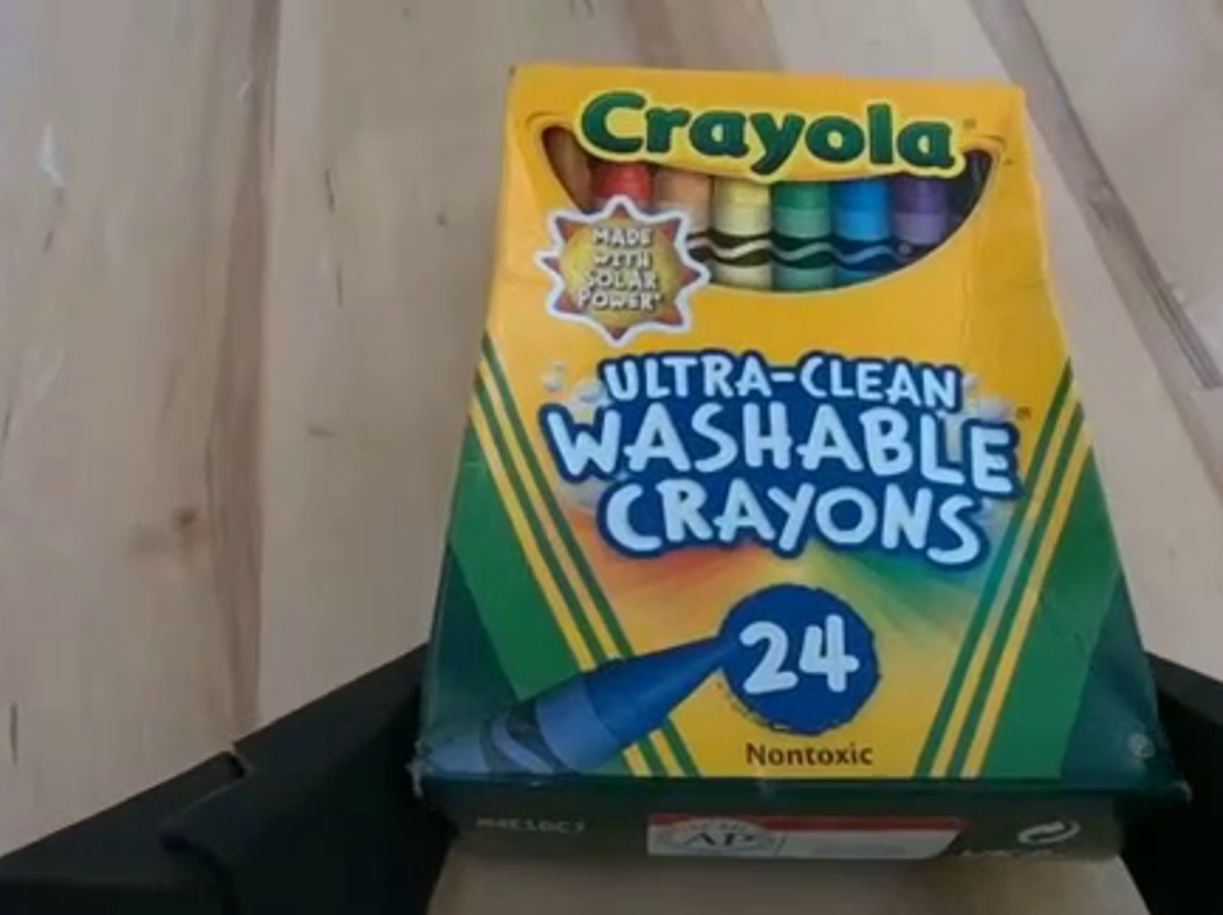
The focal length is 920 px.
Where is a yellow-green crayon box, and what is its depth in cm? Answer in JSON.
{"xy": [783, 645], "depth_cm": 8.6}
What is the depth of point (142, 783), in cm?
10.4
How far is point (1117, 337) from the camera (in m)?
0.146
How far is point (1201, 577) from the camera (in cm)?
12.8
